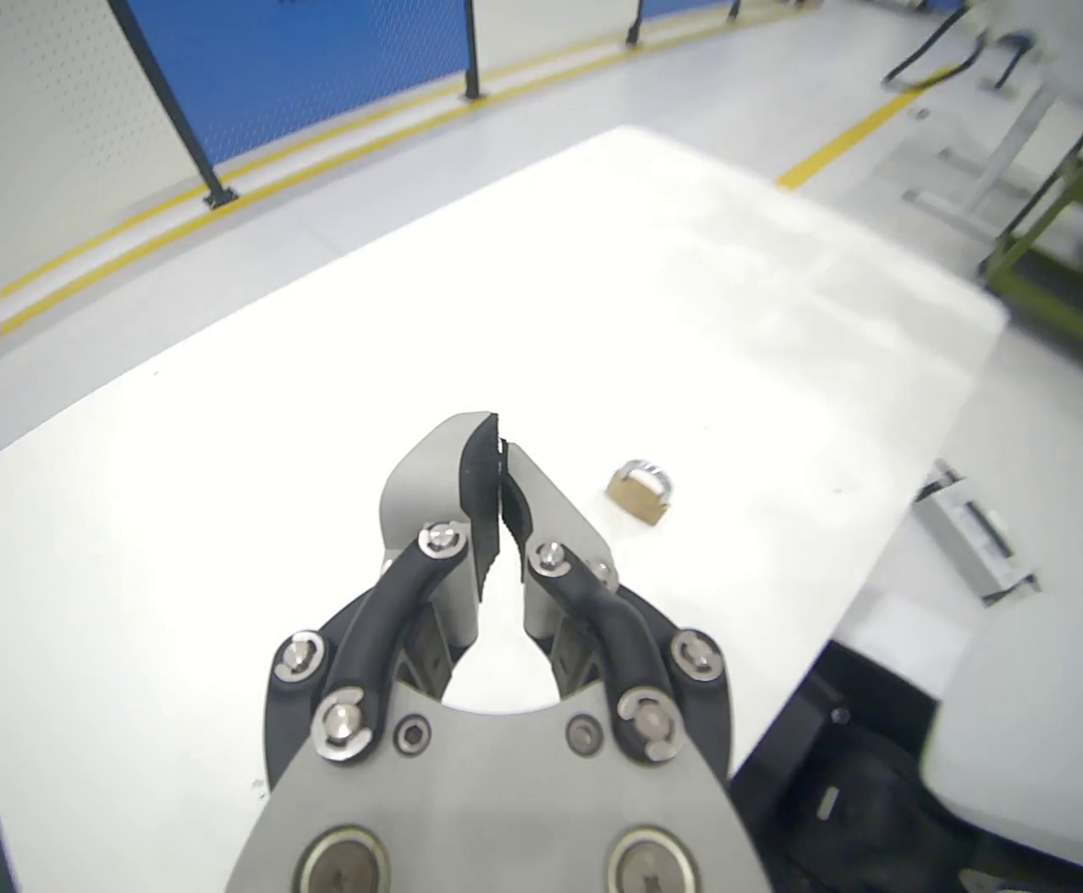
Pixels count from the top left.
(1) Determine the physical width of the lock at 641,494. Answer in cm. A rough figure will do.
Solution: 4 cm
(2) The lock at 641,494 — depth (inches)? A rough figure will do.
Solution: 11 in
